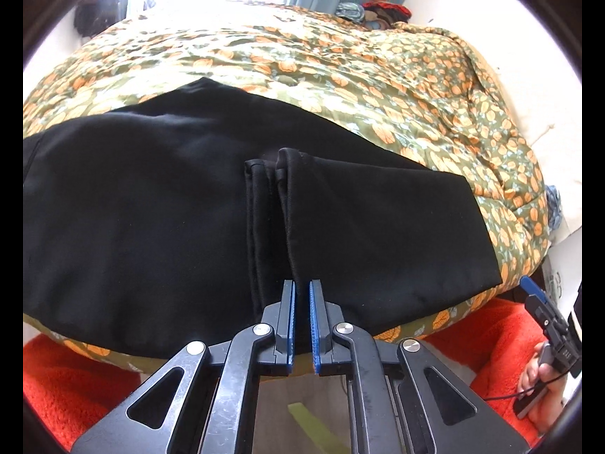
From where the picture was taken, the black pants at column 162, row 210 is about 12.2cm away.
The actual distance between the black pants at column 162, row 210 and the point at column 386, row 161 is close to 22.1cm.
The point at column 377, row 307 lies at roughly 14.4cm from the camera.
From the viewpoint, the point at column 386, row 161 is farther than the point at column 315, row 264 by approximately 8.0cm.
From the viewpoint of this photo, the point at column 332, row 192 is 16.5cm away.
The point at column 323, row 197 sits 15.6cm from the camera.
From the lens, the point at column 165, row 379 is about 4.7cm away.
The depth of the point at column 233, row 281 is 12.2cm.
